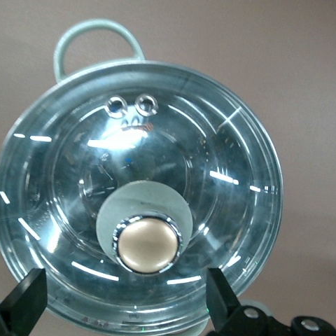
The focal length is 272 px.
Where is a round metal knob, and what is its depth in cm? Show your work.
Pixel: (147, 242)
Edges: (116, 245), (178, 245)
Apparent size = 178 − 116 = 62 px
Actual size ≈ 4.0 cm
Distance from the camera = focal length × actual size ÷ apparent size = 272 × 4.0 ÷ 62 = 17.5 cm
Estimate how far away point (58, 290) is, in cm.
24.9
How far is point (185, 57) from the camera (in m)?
0.331
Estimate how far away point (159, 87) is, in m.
0.219
